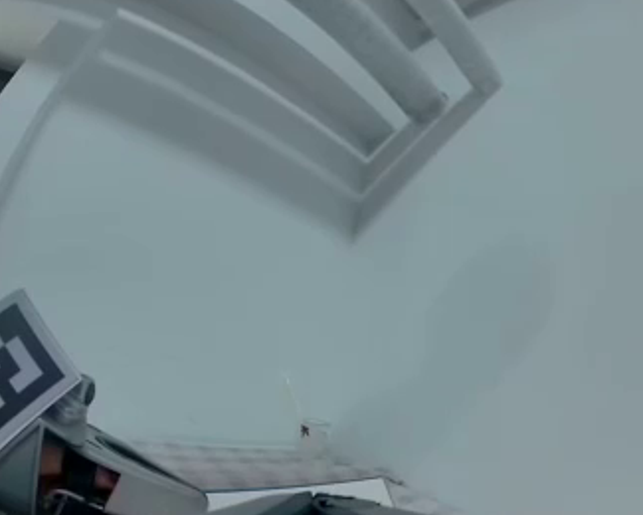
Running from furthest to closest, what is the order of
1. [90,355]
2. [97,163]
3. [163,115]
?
[163,115], [97,163], [90,355]

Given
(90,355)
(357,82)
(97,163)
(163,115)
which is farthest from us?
(357,82)

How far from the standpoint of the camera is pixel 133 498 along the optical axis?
0.127 m

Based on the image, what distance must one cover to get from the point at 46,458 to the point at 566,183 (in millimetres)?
886

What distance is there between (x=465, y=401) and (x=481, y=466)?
138 millimetres

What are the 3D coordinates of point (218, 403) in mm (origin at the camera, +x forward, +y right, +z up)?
(648, -258, -348)

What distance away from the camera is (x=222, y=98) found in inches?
34.69

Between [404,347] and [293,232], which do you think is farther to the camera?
[293,232]

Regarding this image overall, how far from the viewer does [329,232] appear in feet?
3.289

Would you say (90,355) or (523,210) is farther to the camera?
(523,210)

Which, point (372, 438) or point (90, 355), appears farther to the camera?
point (372, 438)

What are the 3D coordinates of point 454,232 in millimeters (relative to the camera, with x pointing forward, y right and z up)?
(752, 337, 74)

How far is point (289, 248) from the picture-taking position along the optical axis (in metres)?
0.892

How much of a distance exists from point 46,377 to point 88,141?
72.2 cm

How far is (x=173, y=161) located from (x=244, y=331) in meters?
0.479

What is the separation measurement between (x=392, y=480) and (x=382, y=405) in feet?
0.622

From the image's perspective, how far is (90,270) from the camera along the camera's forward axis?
0.561m

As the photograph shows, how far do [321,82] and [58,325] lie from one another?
104.9 cm

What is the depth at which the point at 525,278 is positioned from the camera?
562mm

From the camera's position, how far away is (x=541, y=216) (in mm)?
588

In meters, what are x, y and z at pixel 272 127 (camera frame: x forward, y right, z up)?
(0.965, -0.153, 0.418)

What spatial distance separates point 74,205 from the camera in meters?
0.572

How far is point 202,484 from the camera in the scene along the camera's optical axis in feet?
1.204
